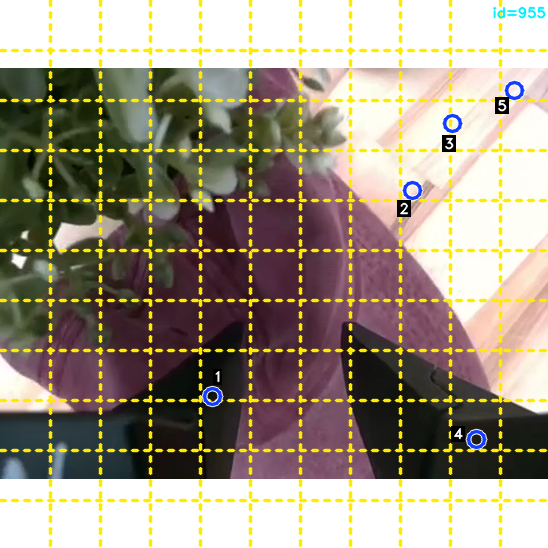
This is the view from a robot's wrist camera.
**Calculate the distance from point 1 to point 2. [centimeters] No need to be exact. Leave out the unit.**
14

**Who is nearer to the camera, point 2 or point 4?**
point 4

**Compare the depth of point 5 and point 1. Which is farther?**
point 5

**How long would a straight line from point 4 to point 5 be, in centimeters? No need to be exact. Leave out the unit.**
17

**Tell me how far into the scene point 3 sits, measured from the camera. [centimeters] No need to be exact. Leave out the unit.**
17

